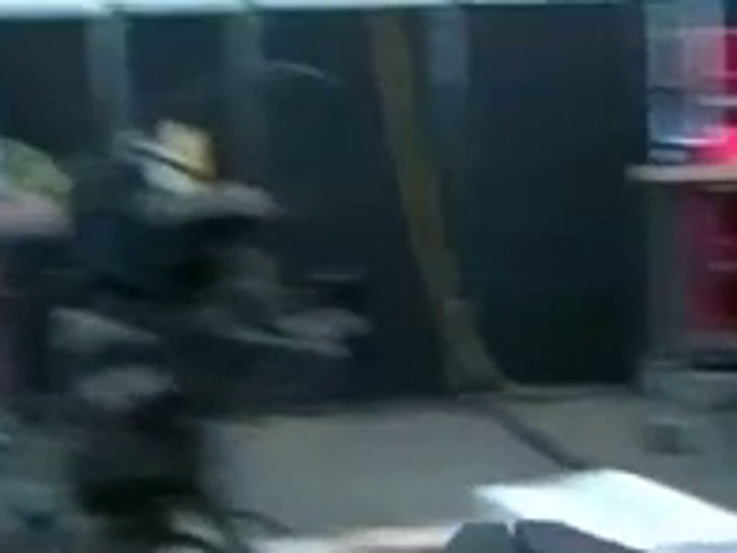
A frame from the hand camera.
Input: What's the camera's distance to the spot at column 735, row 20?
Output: 3.967m
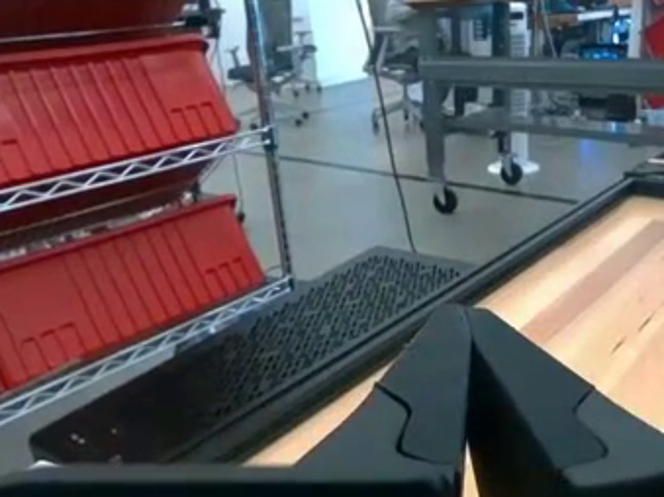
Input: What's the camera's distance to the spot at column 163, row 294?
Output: 1.293m
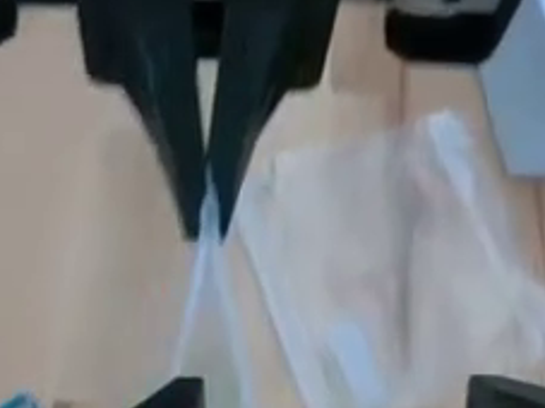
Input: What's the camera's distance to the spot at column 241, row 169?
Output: 0.184m
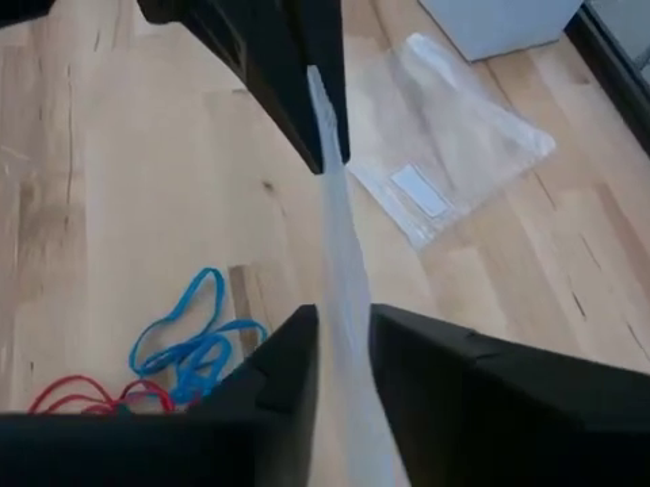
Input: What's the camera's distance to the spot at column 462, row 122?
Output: 0.370m
